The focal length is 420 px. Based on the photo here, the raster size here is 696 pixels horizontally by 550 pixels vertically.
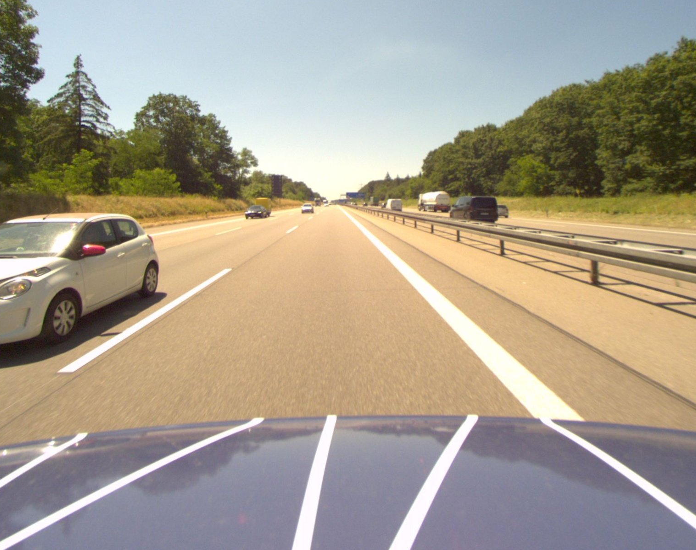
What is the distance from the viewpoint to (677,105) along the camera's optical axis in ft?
142

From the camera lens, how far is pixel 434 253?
1268 centimetres

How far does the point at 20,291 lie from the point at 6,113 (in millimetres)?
27490

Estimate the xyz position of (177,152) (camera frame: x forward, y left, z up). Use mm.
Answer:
(61788, 26897, 19020)

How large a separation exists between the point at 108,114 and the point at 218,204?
18.9 m

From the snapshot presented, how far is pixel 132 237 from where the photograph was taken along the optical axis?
21.8 feet

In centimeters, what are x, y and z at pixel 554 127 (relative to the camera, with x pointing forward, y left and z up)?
(6786, -3430, 2475)

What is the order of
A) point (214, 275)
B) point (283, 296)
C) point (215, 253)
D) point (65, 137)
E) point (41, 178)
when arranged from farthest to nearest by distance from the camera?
1. point (65, 137)
2. point (41, 178)
3. point (215, 253)
4. point (214, 275)
5. point (283, 296)

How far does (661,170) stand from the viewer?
148 ft

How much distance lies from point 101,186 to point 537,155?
69.1 meters

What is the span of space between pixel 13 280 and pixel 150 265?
8.10 feet

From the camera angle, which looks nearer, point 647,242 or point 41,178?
point 647,242

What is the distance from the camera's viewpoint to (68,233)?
5572mm

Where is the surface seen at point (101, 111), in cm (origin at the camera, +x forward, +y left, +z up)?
(3835, 2465, 1619)

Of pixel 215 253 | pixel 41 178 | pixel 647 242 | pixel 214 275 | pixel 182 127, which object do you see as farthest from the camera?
pixel 182 127

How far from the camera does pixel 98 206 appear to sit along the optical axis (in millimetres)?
28532

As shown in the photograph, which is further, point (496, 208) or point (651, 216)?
point (651, 216)

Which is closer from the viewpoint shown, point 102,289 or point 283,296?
point 102,289

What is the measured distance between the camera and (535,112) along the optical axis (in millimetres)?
75235

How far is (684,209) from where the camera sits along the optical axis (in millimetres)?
31224

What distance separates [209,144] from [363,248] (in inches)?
2508

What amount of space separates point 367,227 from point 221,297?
17951 millimetres

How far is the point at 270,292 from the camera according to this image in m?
7.85
